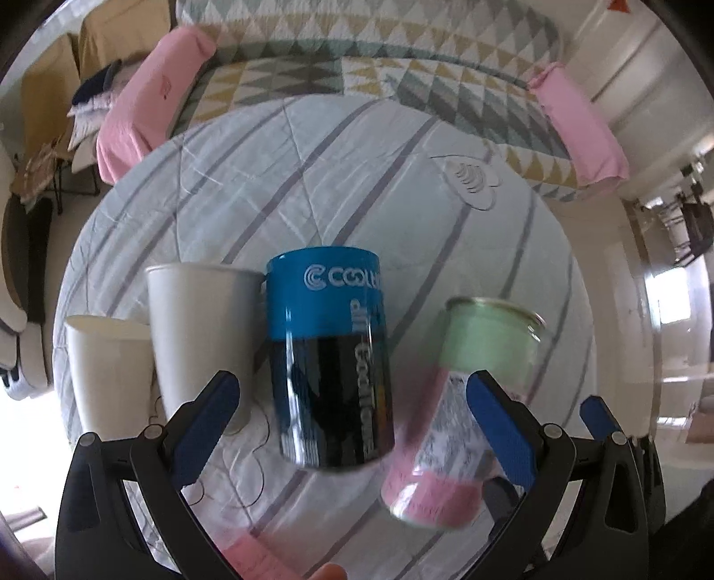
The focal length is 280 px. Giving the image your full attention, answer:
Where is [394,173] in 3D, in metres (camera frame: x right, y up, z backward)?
(0.035, 0.096, -0.204)

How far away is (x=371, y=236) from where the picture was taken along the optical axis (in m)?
0.192

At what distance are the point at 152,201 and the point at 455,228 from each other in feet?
0.835

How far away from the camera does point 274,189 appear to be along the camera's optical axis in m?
0.193

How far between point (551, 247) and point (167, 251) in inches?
13.16

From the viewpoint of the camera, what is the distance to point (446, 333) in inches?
5.98

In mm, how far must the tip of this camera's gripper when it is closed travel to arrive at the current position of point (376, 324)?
24

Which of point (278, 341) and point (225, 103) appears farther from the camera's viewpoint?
point (225, 103)

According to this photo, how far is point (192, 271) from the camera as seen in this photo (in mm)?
111

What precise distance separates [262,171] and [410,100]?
0.733 metres

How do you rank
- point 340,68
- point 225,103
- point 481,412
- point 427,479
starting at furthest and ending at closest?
point 340,68 → point 225,103 → point 427,479 → point 481,412

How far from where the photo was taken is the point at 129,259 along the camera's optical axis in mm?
169

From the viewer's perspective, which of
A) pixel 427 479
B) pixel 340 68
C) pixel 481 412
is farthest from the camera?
pixel 340 68

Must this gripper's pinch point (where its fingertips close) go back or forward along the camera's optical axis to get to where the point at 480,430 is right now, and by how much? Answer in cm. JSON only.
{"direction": "back", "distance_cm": 1.9}

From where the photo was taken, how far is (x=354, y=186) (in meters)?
0.199

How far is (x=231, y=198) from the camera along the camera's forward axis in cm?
18.9

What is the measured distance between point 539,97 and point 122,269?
147.9 cm

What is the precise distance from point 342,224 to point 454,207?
9.2cm

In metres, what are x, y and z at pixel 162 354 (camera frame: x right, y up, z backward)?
(-0.095, -0.030, -0.112)

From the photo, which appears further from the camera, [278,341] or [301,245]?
[301,245]

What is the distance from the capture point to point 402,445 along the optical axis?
0.138 metres

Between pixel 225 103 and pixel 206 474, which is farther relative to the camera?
pixel 225 103

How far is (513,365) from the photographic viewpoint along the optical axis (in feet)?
0.396

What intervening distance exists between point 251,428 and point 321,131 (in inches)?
9.40

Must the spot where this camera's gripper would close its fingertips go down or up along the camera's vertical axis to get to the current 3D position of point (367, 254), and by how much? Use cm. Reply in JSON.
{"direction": "up", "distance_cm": 5.4}

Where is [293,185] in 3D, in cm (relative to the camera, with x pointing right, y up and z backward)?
(-4.4, 8.3, -19.5)

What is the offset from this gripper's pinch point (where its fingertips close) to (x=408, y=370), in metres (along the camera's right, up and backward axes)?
(0.039, -0.016, -0.044)
